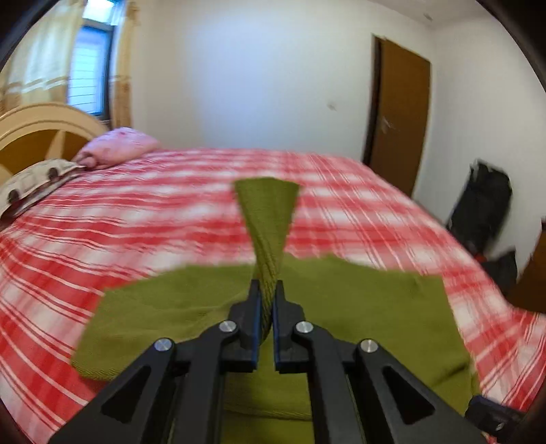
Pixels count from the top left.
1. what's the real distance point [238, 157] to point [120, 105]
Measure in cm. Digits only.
131.4
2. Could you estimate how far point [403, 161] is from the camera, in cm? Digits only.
199.5
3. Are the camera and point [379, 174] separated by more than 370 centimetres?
No.
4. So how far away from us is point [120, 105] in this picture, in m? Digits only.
1.199
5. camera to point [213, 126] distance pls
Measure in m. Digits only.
1.883
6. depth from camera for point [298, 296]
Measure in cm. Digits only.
25.2
